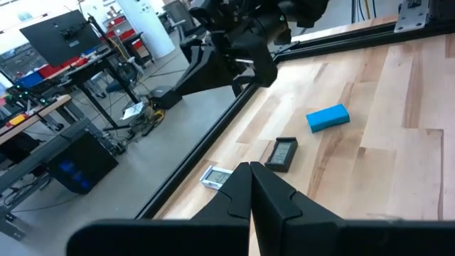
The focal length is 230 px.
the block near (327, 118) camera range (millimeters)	374
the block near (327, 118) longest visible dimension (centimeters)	6
